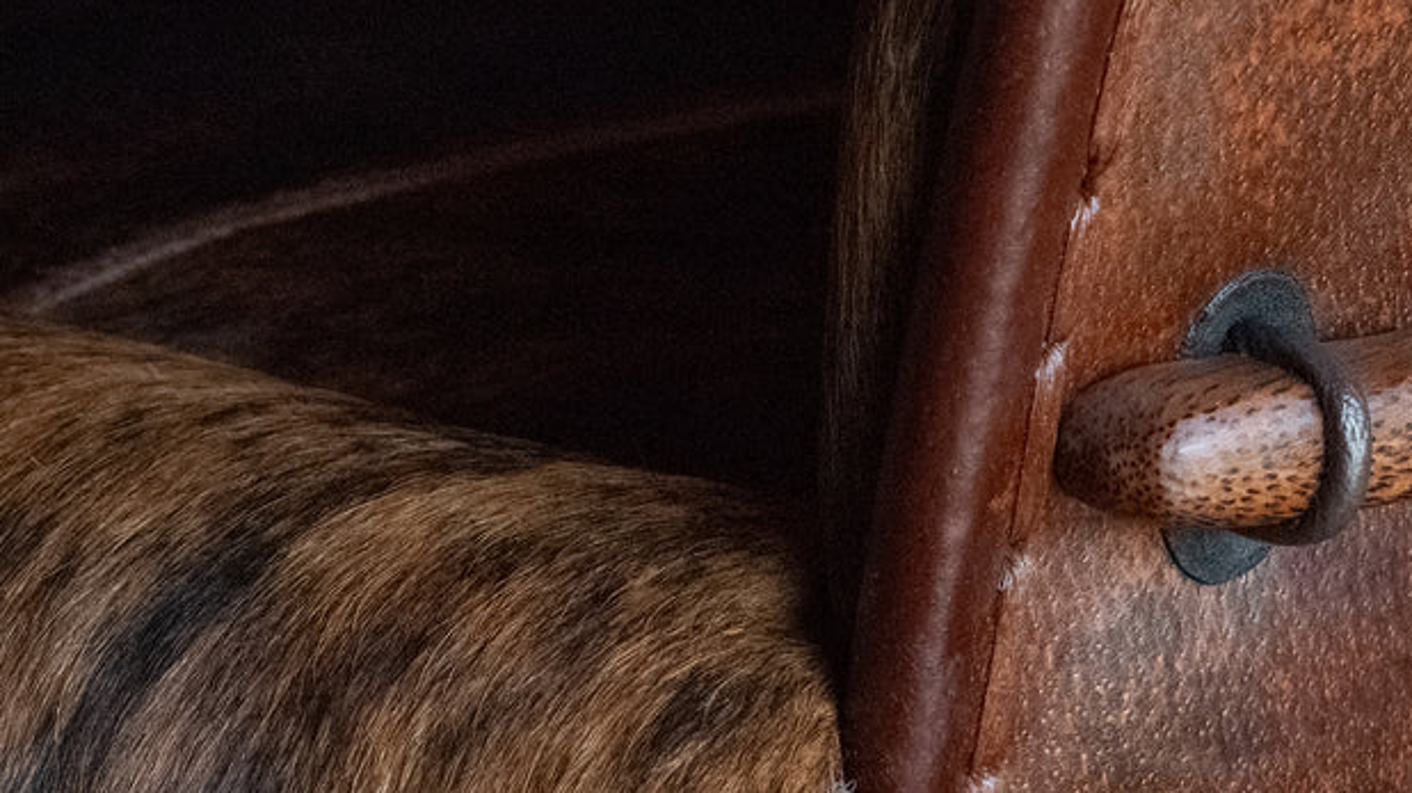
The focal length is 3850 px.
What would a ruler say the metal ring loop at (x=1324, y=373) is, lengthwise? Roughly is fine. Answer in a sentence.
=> It comes to about 2 inches.
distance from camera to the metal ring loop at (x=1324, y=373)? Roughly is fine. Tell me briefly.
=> Roughly 28 inches.
